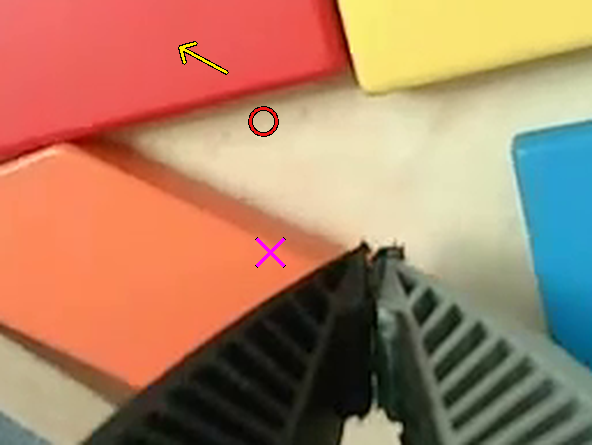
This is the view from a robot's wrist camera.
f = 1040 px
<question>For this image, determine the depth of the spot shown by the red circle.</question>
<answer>13.0 centimetres</answer>
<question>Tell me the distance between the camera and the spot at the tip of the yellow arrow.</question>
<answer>12.2 centimetres</answer>
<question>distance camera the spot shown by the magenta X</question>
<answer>12.8 centimetres</answer>
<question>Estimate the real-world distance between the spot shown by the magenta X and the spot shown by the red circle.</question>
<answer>1.6 centimetres</answer>
